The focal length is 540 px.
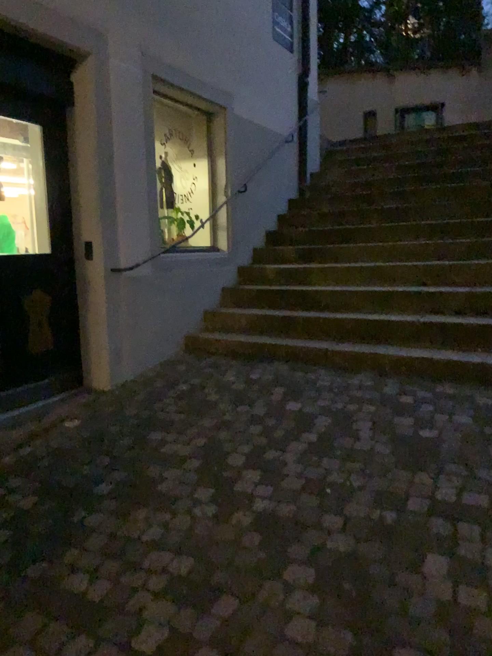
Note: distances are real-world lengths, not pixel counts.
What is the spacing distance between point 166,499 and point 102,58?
8.86 feet

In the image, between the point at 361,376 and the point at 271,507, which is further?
the point at 361,376

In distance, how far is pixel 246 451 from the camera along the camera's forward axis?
269 cm

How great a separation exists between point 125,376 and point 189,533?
1852mm

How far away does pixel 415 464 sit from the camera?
7.89 ft

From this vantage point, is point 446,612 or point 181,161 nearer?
point 446,612

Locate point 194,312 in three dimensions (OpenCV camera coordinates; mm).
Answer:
(-420, -68, 4547)

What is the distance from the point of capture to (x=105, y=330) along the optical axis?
355 cm

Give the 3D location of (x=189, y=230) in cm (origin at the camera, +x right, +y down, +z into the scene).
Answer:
(-49, -79, 478)

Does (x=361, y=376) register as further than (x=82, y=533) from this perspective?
Yes

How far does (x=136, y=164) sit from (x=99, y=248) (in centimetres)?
69

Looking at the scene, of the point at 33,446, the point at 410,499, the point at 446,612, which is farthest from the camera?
the point at 33,446

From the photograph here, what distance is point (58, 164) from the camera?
346 centimetres

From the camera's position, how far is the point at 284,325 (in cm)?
432

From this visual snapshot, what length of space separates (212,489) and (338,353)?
173cm

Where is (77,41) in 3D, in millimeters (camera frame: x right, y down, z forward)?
(-1001, -1667, 3234)

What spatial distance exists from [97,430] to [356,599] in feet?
6.04

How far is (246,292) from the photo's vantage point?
4969 mm

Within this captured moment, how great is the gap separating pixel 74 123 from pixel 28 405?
177 centimetres

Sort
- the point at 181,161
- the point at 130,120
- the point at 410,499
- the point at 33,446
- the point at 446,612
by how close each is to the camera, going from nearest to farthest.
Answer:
the point at 446,612
the point at 410,499
the point at 33,446
the point at 130,120
the point at 181,161

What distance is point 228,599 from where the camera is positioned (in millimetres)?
1748

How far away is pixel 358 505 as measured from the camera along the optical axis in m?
2.16

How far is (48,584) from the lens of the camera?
1.90m
